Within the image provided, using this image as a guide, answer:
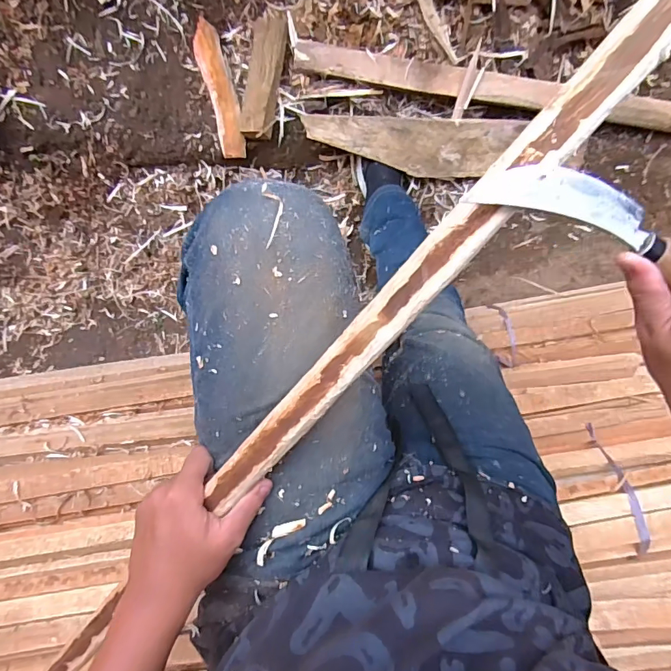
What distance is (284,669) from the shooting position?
26.1 centimetres

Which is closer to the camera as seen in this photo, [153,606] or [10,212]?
[153,606]

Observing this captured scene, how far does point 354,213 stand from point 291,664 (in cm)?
92.2

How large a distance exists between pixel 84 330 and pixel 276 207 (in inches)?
32.90

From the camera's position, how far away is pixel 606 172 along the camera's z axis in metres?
1.070

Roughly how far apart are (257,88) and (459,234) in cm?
78.9

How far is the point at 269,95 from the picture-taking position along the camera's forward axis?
0.902m

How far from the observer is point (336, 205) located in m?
1.048

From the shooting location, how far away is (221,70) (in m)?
0.922

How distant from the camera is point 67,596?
0.565 metres

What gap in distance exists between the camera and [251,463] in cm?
34.0

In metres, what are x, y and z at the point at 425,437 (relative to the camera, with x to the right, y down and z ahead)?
(0.100, 0.115, 0.499)

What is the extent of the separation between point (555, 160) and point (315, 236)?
6.16 inches

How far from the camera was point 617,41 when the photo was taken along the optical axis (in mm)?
234

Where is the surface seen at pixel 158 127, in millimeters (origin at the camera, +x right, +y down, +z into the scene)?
(-363, -423, 951)

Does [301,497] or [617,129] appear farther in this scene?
[617,129]

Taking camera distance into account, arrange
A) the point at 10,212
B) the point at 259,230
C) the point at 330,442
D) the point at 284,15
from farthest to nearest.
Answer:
1. the point at 10,212
2. the point at 284,15
3. the point at 330,442
4. the point at 259,230

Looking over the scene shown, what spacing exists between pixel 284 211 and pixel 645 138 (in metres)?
1.094

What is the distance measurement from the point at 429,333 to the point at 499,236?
0.537 meters

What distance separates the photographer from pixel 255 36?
91.8 cm

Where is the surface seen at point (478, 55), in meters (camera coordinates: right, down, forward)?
(0.281, -0.546, 0.913)

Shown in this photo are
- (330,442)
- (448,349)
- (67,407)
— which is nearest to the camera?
(330,442)

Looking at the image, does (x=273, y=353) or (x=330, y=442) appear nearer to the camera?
(x=273, y=353)
